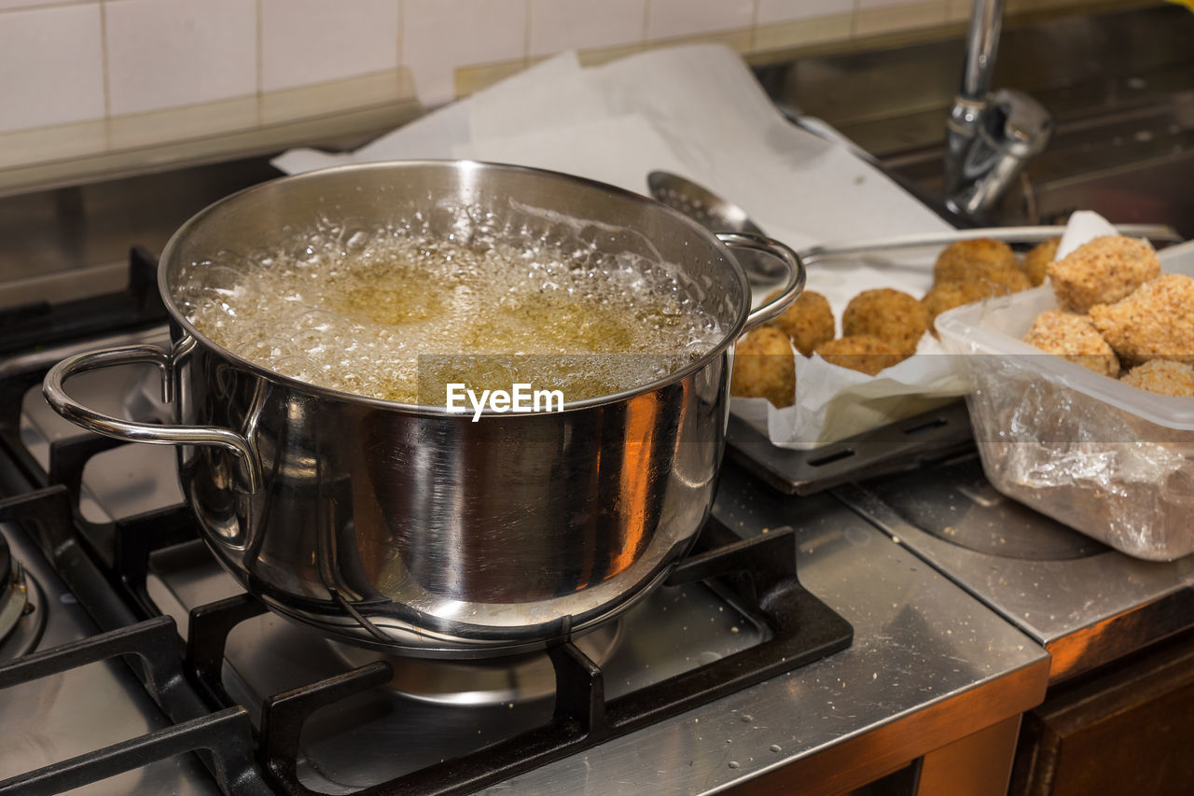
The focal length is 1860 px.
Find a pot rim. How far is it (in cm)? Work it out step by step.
Pixel: (435, 408)
Edge pixels: (158, 284), (750, 293)
Apparent size = sqrt((750 - 158)**2 + (293 - 284)**2) = 592 px
True size ~ 22.0 cm
Distance from the camera = focal length * true size / apparent size = 1860 * 22.0 / 592 = 69.1 cm
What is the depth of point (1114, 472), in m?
0.822
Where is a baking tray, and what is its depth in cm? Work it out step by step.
Pixel: (851, 451)
Edge pixels: (733, 460), (972, 434)
Apparent size = sqrt((972 - 733)**2 + (460 - 434)**2) = 240 px
True size ~ 11.2 cm
Distance from the camera = focal length * true size / apparent size = 1860 * 11.2 / 240 = 86.8 cm
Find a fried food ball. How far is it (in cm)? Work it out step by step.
Pixel: (1103, 272)
Edge pixels: (1053, 288), (1156, 254)
Apparent size = sqrt((1156 - 1053)**2 + (288 - 254)**2) = 108 px
True size ~ 5.2 cm
Distance from the camera = focal length * true size / apparent size = 1860 * 5.2 / 108 = 89.6 cm
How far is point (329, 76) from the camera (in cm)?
113.1
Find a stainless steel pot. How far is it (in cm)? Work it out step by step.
Pixel: (438, 472)
Edge pixels: (68, 418), (725, 425)
Apparent size = sqrt((725 - 68)**2 + (425 - 418)**2) = 657 px
True size ~ 24.3 cm
Distance from the camera = focal length * true size / apparent size = 1860 * 24.3 / 657 = 68.8 cm
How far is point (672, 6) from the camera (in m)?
1.256
